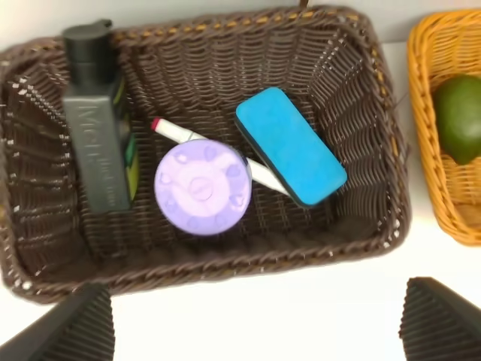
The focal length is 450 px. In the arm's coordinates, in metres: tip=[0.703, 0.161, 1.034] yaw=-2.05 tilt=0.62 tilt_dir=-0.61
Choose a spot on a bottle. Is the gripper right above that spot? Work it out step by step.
Bottle: at (94, 97)
Going straight down, the gripper lands at: (219, 284)
Error right in the picture ≈ -0.091 m
Error up in the picture ≈ 0.129 m
Picture right, in the arm's axes = (cos(yaw), sin(yaw)) = (cos(-2.05), sin(-2.05)) = (-0.461, -0.887)
Picture up, in the arm's axes = (-sin(yaw), cos(yaw)) = (0.887, -0.461)
Move = error right * picture right + error up * picture up = -0.091 * (-0.461, -0.887) + 0.129 * (0.887, -0.461) = (0.156, 0.021) m
Goal = tip + move = (0.703, 0.161) + (0.156, 0.021) = (0.859, 0.182) m
Length of the move = sqrt(0.156^2 + 0.021^2) = 0.157 m
Lined up (within 0.02 m)? 0.157 >= 0.02, so no
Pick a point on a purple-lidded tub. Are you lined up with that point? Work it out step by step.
Purple-lidded tub: at (203, 187)
Going straight down, the gripper lands at: (219, 284)
Error right in the picture ≈ -0.015 m
Error up in the picture ≈ 0.074 m
Picture right, in the arm's axes = (cos(yaw), sin(yaw)) = (cos(-2.05), sin(-2.05)) = (-0.461, -0.887)
Picture up, in the arm's axes = (-sin(yaw), cos(yaw)) = (0.887, -0.461)
Move = error right * picture right + error up * picture up = -0.015 * (-0.461, -0.887) + 0.074 * (0.887, -0.461) = (0.073, -0.021) m
Goal = tip + move = (0.703, 0.161) + (0.073, -0.021) = (0.776, 0.140) m
Length of the move = sqrt(0.073^2 + (-0.021)^2) = 0.076 m
Lined up (within 0.02 m)? 0.076 >= 0.02, so no
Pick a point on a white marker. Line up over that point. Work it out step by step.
White marker: at (176, 133)
Going straight down, the gripper lands at: (219, 284)
Error right in the picture ≈ -0.040 m
Error up in the picture ≈ 0.135 m
Picture right, in the arm's axes = (cos(yaw), sin(yaw)) = (cos(-2.05), sin(-2.05)) = (-0.461, -0.887)
Picture up, in the arm's axes = (-sin(yaw), cos(yaw)) = (0.887, -0.461)
Move = error right * picture right + error up * picture up = -0.040 * (-0.461, -0.887) + 0.135 * (0.887, -0.461) = (0.138, -0.027) m
Goal = tip + move = (0.703, 0.161) + (0.138, -0.027) = (0.841, 0.134) m
Length of the move = sqrt(0.138^2 + (-0.027)^2) = 0.141 m
Lined up already (within 0.02 m)? 0.141 >= 0.02, so no
